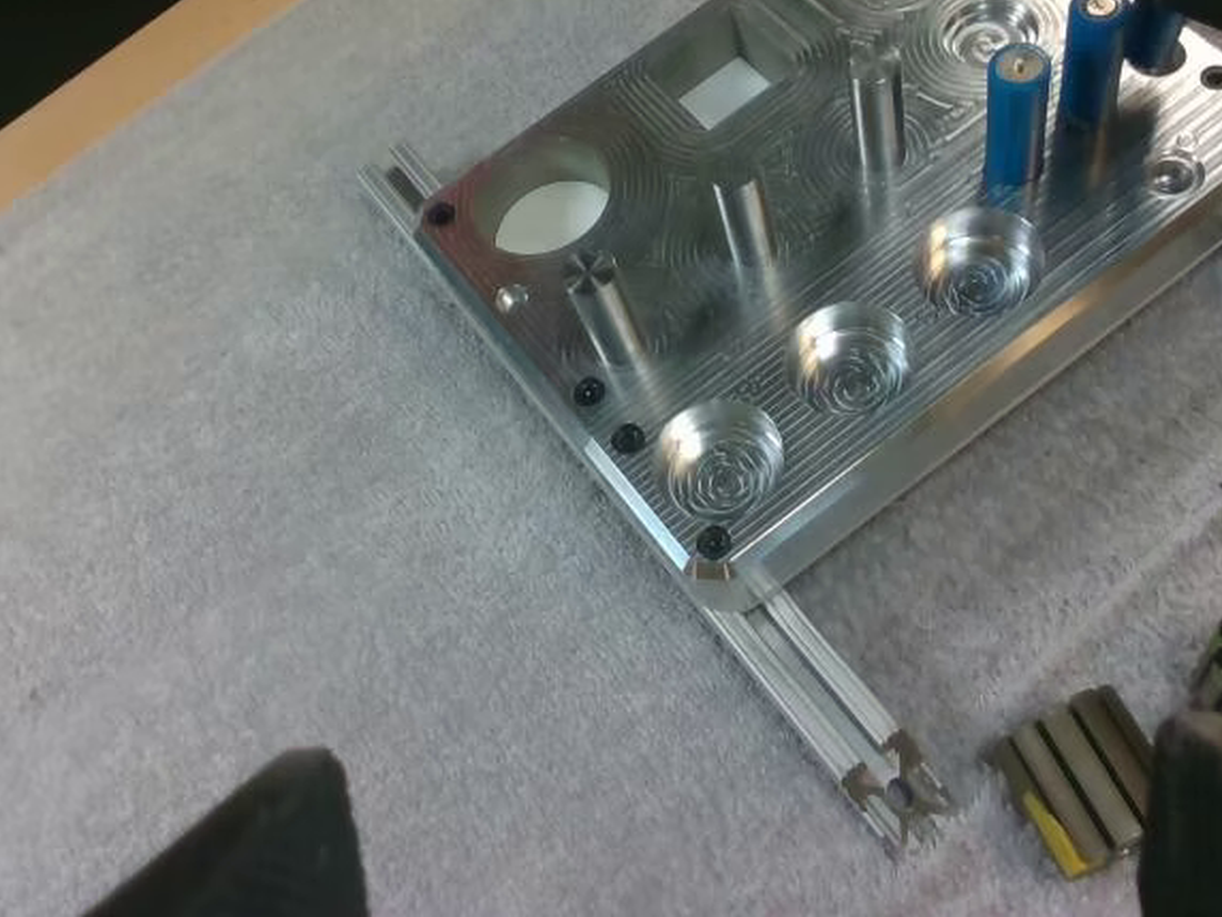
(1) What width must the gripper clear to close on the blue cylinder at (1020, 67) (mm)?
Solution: Approx. 17 millimeters
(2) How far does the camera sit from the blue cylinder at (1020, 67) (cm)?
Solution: Approx. 38.2 centimeters
